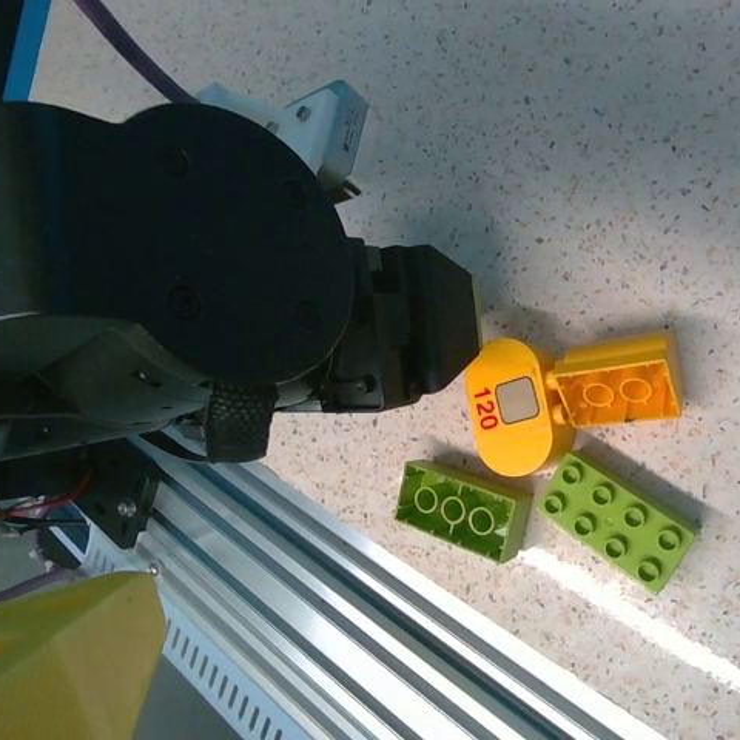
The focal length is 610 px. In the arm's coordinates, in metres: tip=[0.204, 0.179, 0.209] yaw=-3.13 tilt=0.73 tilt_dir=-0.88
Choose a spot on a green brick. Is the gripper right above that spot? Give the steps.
Green brick: at (637, 532)
Where the gripper would land: (677, 486)
Offset right in the picture ≈ -0.014 m
Offset up in the picture ≈ -0.018 m
Picture right, in the arm's axes = (cos(yaw), sin(yaw)) = (cos(-3.13), sin(-3.13)) = (-1.000, -0.012)
Picture up, in the arm's axes = (-sin(yaw), cos(yaw)) = (0.012, -1.000)
Move = offset right × picture right + offset up × picture up = -0.014 × (-1.000, -0.012) + (-0.018) × (0.012, -1.000) = (0.014, 0.018) m
New position = tip + move = (0.204, 0.179) + (0.014, 0.018) = (0.218, 0.197) m
Distance to move = √(0.014² + 0.018²) = 0.023 m
Lined up (within 0.02 m)? 0.023 ≥ 0.02, so no
